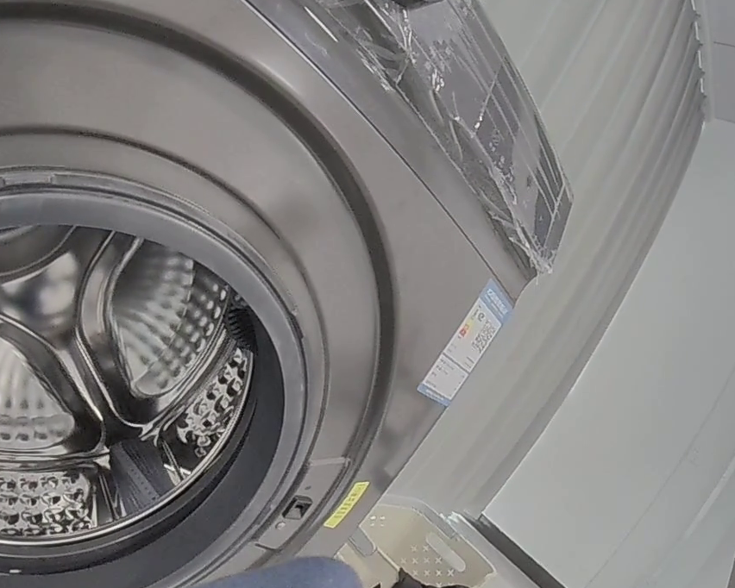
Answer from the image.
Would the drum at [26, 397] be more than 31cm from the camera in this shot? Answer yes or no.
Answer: Yes.
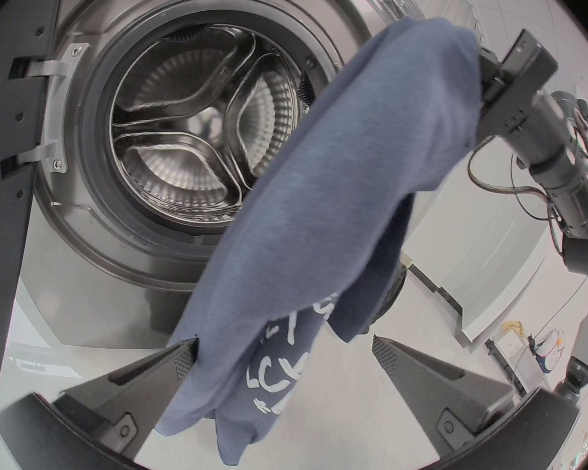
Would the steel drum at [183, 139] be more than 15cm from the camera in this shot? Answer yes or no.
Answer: Yes.
